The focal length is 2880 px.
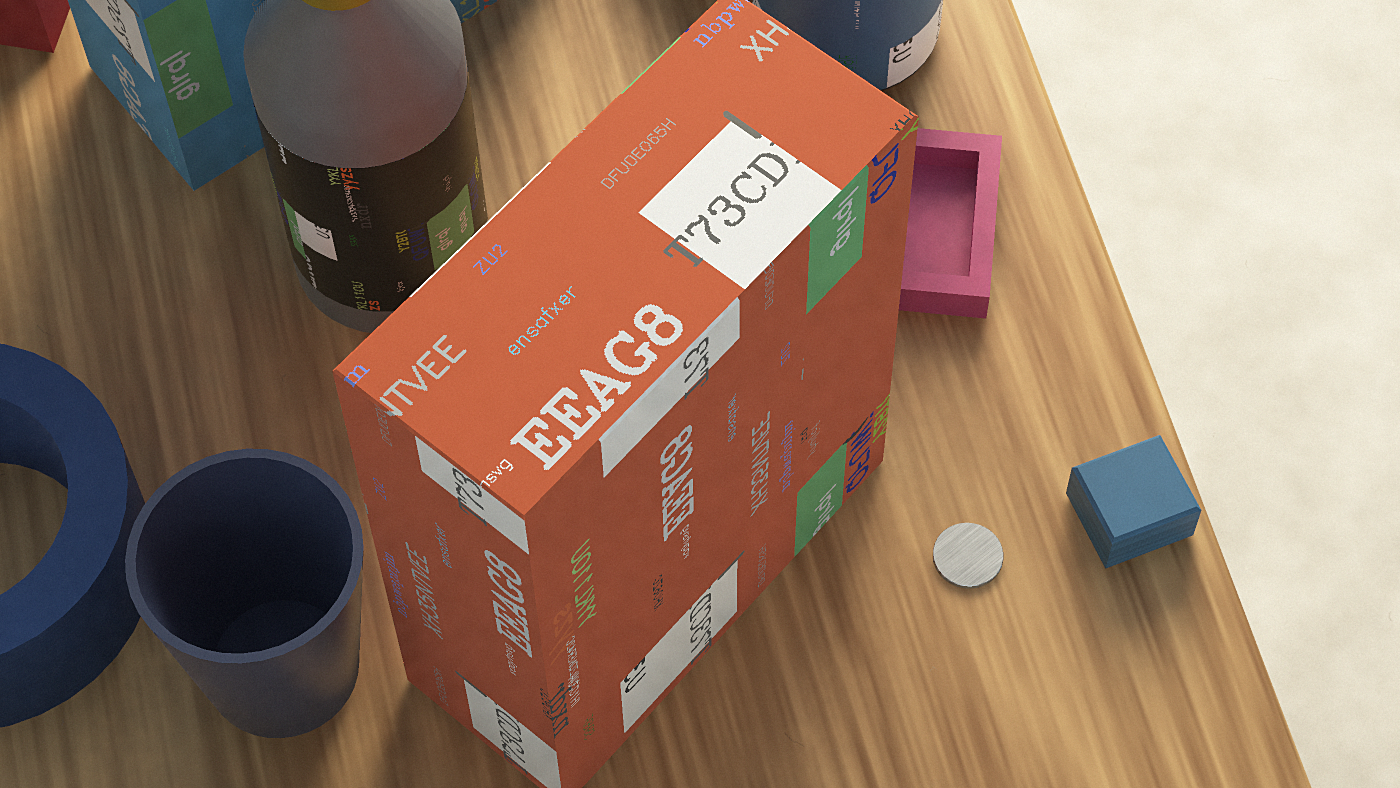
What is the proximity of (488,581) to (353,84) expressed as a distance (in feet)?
0.560

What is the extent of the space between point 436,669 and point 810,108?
21.7 cm

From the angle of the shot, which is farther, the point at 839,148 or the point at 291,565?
the point at 291,565

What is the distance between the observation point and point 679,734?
0.886 metres

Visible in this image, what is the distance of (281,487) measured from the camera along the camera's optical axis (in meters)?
0.853

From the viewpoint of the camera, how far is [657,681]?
0.874m

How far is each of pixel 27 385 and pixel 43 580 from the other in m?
0.068

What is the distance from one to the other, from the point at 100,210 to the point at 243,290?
6.0 cm

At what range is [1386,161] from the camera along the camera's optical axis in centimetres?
182.2

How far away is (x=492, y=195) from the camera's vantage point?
982 mm

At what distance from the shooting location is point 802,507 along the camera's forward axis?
0.888 m

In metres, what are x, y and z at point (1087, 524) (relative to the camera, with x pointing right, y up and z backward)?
(0.123, -0.041, -0.913)

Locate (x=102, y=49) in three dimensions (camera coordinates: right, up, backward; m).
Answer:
(-0.202, 0.116, -0.973)

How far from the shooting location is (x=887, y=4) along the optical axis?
95.3 centimetres

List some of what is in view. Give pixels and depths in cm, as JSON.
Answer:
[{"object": "box", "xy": [636, 390], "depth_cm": 71.9}, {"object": "block", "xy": [1133, 501], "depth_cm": 90.1}]

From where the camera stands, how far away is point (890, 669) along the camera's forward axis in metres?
0.896

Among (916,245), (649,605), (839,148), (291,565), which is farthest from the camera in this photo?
(916,245)

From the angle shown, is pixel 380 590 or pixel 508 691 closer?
pixel 508 691
